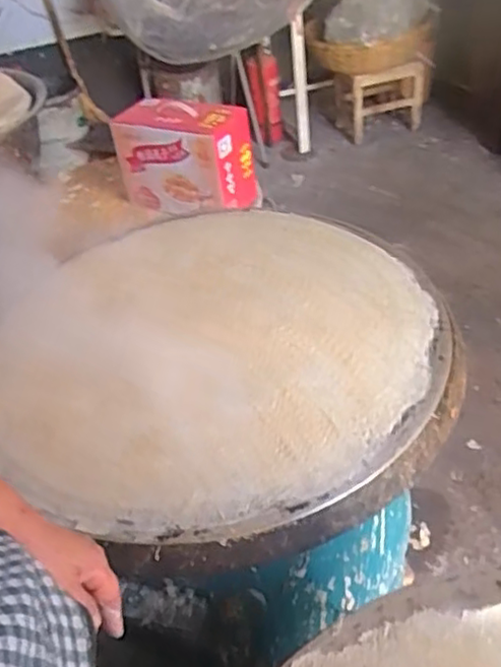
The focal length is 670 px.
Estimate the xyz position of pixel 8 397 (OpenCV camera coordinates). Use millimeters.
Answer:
(-299, 79, 823)

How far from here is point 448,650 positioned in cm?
51.5

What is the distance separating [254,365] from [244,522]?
0.209 metres

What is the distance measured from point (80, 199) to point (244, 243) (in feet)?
2.506

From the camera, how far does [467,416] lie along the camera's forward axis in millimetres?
1681

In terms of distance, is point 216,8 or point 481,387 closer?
point 481,387

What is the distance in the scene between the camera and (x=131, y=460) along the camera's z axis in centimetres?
72.3

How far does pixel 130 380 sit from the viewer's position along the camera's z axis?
810 mm

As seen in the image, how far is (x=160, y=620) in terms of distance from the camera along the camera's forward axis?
746 mm

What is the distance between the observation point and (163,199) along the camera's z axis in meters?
1.514

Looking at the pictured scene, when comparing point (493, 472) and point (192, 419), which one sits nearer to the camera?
point (192, 419)

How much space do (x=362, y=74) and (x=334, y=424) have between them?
2.287 meters

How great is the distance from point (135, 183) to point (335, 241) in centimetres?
69.1

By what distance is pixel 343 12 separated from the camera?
256.6 cm

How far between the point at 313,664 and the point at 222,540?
16.0 cm

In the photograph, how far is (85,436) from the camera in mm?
764

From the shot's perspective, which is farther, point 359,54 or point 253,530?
point 359,54

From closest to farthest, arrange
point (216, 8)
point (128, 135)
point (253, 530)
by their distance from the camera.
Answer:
point (253, 530) → point (128, 135) → point (216, 8)

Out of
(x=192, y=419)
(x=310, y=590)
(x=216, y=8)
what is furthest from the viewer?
(x=216, y=8)

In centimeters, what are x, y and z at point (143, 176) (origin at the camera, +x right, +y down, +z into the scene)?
(-24.0, -35.3, 150.9)

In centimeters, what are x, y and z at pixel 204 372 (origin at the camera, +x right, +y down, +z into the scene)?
(-5.5, 4.6, 79.8)

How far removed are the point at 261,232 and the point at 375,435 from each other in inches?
17.28

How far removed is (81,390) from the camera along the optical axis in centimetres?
81.3
